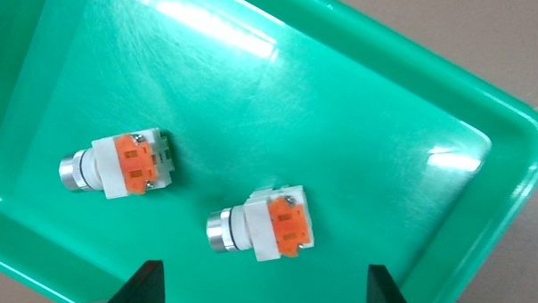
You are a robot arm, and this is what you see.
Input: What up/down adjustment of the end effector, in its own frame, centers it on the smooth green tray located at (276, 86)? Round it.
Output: Up: 10 cm.
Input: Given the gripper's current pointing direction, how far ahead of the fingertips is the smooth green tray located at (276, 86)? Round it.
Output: Around 6 cm.
